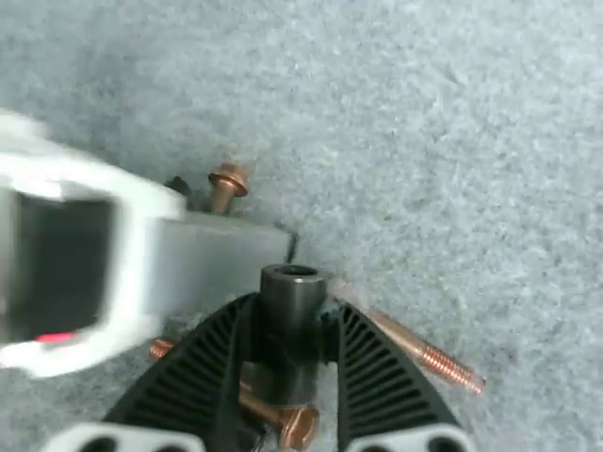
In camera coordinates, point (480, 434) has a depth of 16 centimetres.
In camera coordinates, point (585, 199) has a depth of 21 centimetres.
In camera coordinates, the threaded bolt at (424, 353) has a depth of 16 centimetres.
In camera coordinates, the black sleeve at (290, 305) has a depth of 12 centimetres.
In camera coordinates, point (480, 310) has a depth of 18 centimetres.
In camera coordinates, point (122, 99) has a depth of 24 centimetres.
